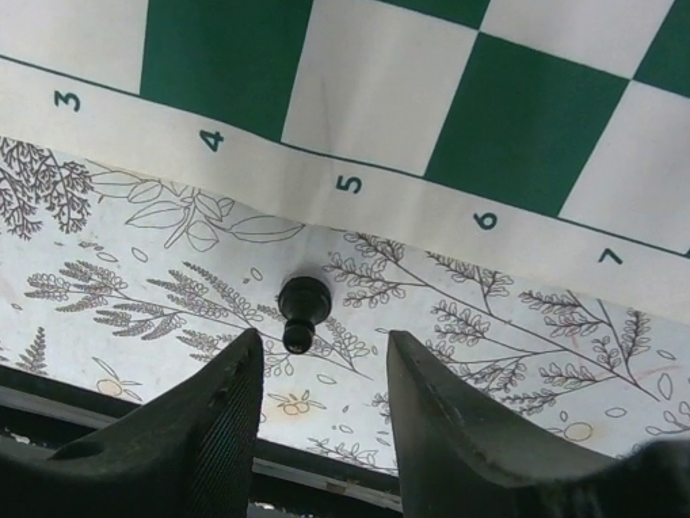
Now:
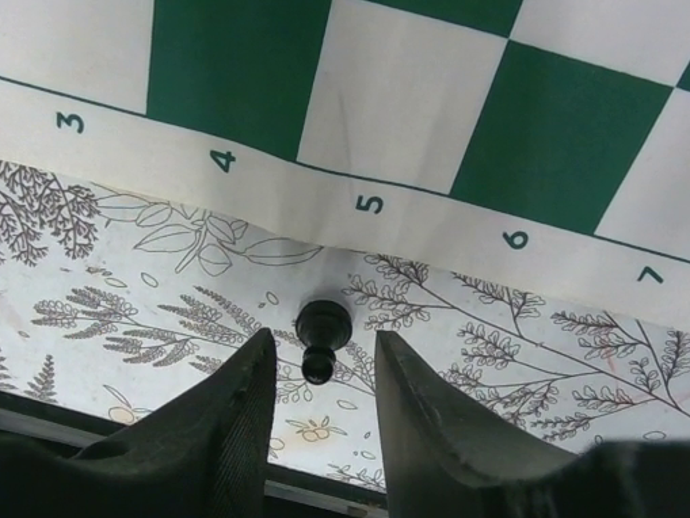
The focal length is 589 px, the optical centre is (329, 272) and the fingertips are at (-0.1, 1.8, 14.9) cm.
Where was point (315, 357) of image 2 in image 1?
[295, 328]
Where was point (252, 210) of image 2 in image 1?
[238, 189]
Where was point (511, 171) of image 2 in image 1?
[481, 155]
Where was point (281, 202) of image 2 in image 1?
[266, 181]
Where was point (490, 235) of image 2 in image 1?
[461, 216]
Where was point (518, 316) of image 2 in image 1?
[488, 295]
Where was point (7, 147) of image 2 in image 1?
[5, 123]
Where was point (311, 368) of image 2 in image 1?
[291, 339]
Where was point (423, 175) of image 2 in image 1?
[400, 158]
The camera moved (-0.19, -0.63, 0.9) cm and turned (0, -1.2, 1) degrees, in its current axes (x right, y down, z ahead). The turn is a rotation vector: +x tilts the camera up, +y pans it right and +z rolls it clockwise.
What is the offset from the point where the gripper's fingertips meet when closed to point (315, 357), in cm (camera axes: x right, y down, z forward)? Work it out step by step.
Same point in image 1: (295, 328)
Lens distortion: small
Without the rotation = (295, 328) rotated by (0, 1.2, -1) degrees = (308, 328)
Shift in y = 328 - 357 = -29 px
Pixels from centre = 328 - 272 = 56 px
Depth = (focal length × move down - pixels from centre × move ahead) / shift = (589 × (-0.63) - 56 × 0.9) / (-29) = (-371.07 - 50.4) / (-29) = -421.47 / (-29) = 14.5 cm
Right of the camera = (x - centre x) × depth / focal length = (315 - 329) × 14.5 / 589 = -0.3 cm
Down from the camera = (y - centre y) × depth / focal length = (357 - 272) × 14.5 / 589 = 2.1 cm
From the fingertips = (right, down, depth) - fingertips = (-0.3, 2.1, 14.5) - (-0.1, 1.8, 14.9) = (-0.2, 0.3, -0.4) cm
Would the fingertips close on that exact spot? yes
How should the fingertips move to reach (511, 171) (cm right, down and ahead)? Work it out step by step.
Same point in image 1: (481, 155)
Lens distortion: small
Without the rotation = (481, 155) rotated by (0, 1.2, -1) degrees = (492, 152)
Shift in x = 492 - 511 = -19 px
Pixels from centre = 492 - 329 = 163 px
Depth = (focal length × move right - pixels from centre × move ahead) / shift = (589 × (-0.19) - 163 × 0.9) / (-19) = (-111.91 - 146.7) / (-19) = -258.61 / (-19) = 13.6 cm
Right of the camera = (x - centre x) × depth / focal length = (511 - 329) × 13.6 / 589 = 4.2 cm
Down from the camera = (y - centre y) × depth / focal length = (171 - 272) × 13.6 / 589 = -2.3 cm
From the fingertips = (right, down, depth) - fingertips = (4.2, -2.3, 13.6) - (-0.1, 1.8, 14.9) = (4.3, -4.1, -1.3) cm
Would the fingertips close on that exact spot? no
